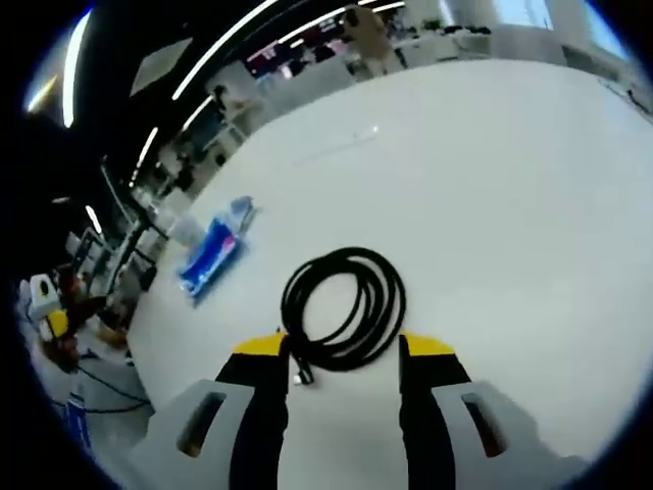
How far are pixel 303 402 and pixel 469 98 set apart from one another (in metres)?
0.54

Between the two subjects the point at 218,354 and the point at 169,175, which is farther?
the point at 169,175

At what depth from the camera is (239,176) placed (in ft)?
1.93

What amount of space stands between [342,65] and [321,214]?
0.94m

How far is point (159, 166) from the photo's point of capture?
346.4 cm

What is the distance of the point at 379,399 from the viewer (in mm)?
119

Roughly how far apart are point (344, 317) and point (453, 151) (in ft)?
0.79

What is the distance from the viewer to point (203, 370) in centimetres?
19.9

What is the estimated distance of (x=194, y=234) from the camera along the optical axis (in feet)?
1.21

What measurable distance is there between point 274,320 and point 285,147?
477 mm

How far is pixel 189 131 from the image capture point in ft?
11.58

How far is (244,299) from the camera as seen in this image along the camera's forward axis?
24.4 cm

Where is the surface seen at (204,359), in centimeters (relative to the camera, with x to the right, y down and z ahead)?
(-17.5, 15.9, 20.9)

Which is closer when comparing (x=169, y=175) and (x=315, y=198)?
(x=315, y=198)

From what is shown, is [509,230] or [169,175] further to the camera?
[169,175]

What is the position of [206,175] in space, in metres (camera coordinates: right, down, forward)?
(-3.079, -1.477, 4.220)

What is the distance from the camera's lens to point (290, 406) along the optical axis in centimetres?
13.8
